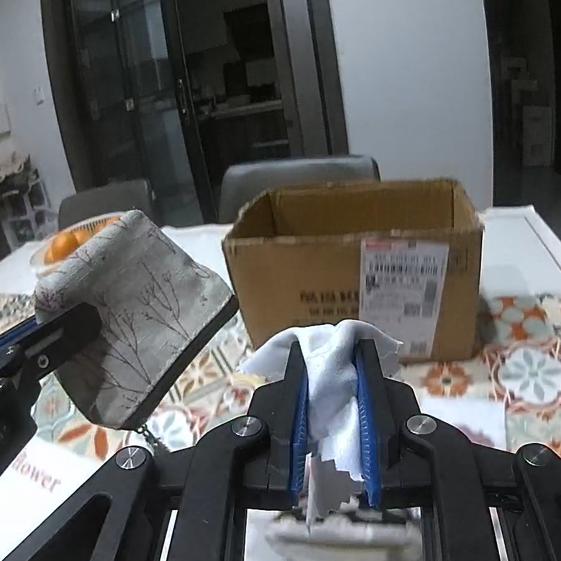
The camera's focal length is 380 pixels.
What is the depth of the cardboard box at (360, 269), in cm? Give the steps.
True size: about 22.6 cm
Edge pixels: (228, 269), (479, 269)
Size in pixels = 479 - 228 = 251 px
Depth = focal length * true size / size in pixels = 380 * 22.6 / 251 = 34.2 cm
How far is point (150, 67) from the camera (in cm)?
155.3
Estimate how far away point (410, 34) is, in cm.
124.4
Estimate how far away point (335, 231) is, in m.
0.470
